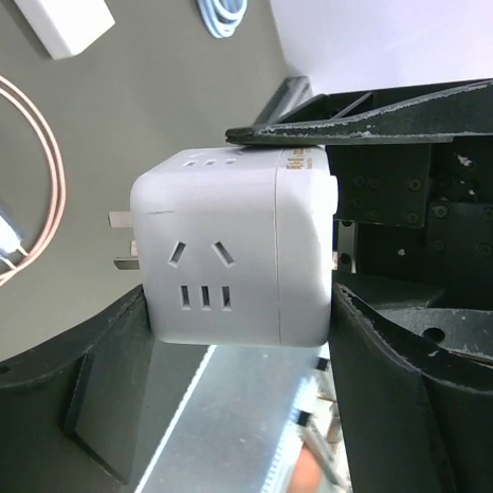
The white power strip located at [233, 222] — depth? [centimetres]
Roughly 11.6 centimetres
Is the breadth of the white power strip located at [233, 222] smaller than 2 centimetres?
No
